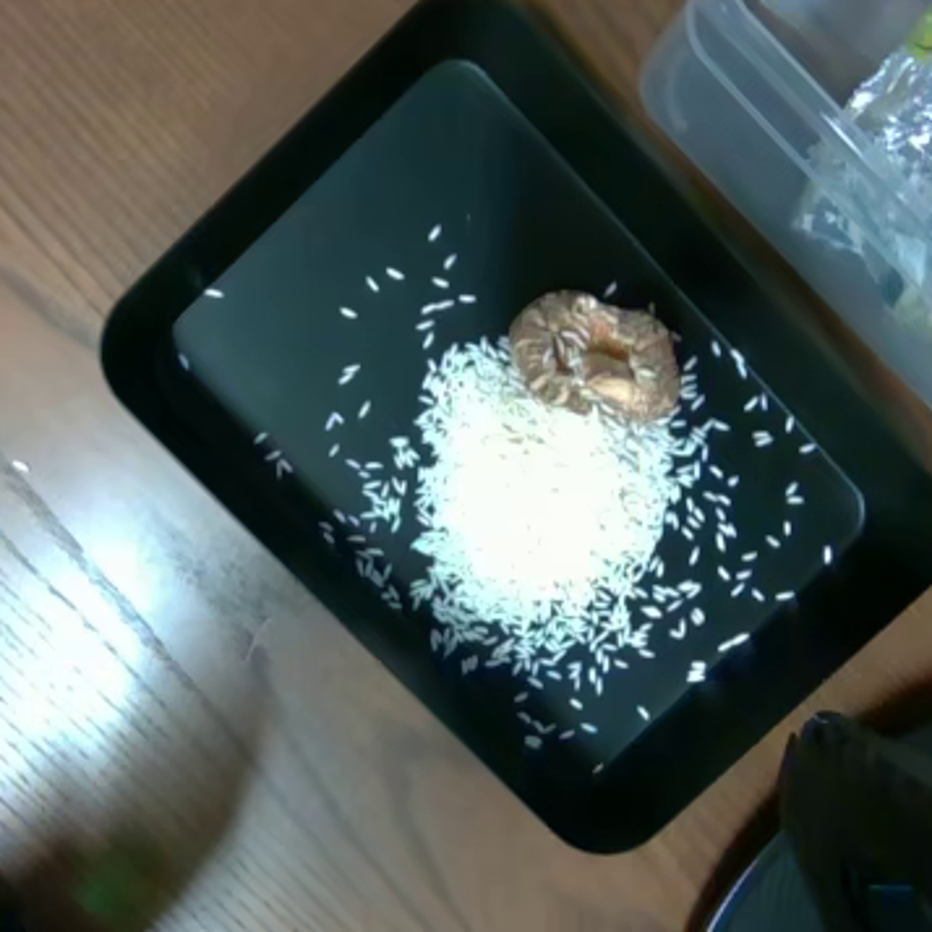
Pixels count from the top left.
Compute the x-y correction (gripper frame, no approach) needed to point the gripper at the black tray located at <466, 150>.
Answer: You'd move 2.9 cm to the right and 3.8 cm up.
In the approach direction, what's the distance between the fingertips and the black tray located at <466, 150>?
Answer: About 26.5 cm along the axis.
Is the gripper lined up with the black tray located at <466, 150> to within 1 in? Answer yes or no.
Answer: No
